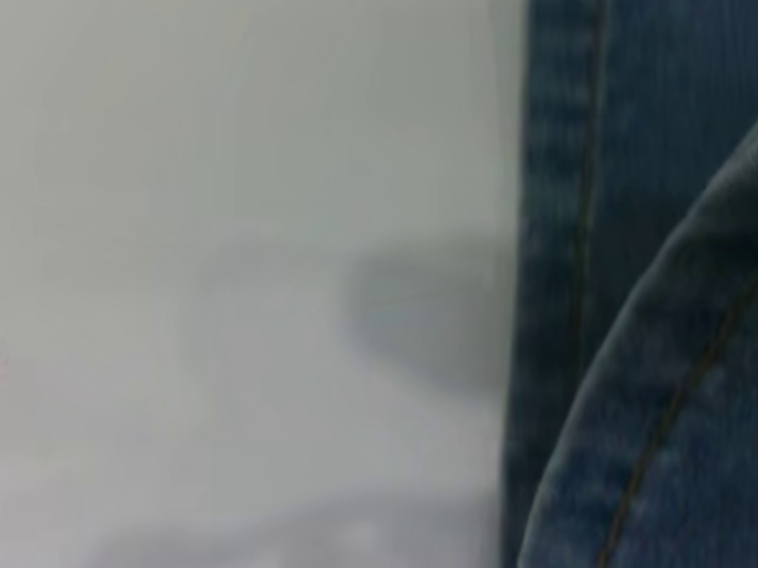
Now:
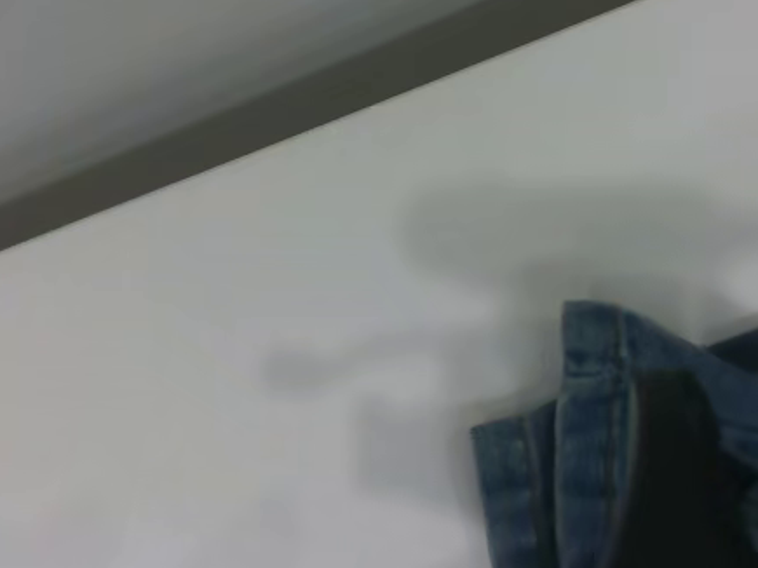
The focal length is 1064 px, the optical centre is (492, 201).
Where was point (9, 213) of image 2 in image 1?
out of view
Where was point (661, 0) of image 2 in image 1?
out of view
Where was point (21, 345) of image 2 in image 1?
out of view
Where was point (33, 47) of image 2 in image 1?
out of view
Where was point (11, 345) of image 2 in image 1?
out of view
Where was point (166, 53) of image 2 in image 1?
out of view
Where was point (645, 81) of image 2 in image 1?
out of view
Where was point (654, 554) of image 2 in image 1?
on the gripper
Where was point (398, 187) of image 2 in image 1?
out of view
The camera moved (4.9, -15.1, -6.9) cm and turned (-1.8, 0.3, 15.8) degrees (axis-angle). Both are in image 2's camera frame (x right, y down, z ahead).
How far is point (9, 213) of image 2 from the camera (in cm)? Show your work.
In image 1: out of view, so can't triangulate
Estimated depth ≈ 41.7 cm
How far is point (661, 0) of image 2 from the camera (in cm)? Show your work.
In image 1: out of view, so can't triangulate
Estimated depth ≈ 33.1 cm
